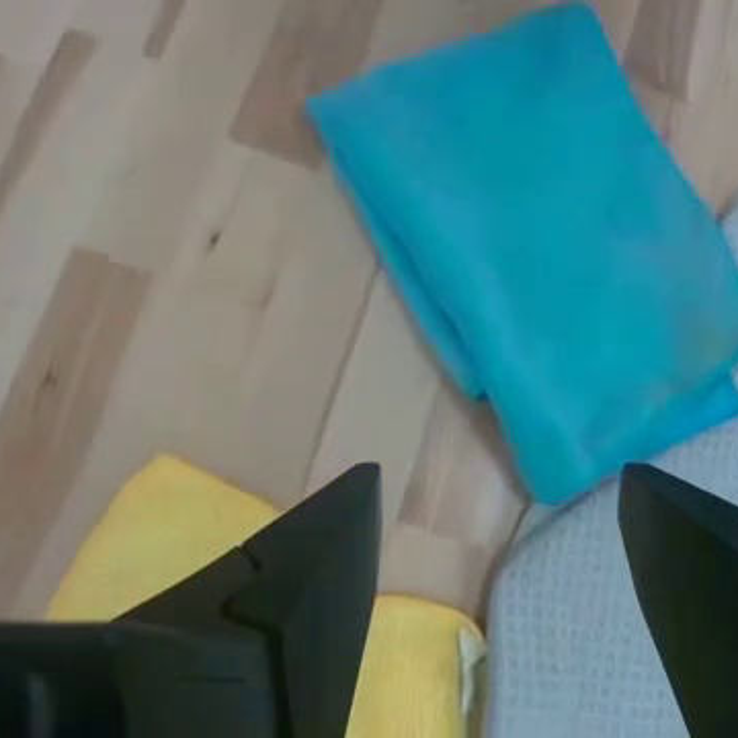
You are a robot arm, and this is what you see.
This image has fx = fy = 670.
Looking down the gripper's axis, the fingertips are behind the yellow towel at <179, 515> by six inches.
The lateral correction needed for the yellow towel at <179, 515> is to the left.
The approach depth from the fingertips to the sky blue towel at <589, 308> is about nine inches.
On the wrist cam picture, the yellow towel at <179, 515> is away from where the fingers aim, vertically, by four inches down.
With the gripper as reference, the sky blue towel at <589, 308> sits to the right.
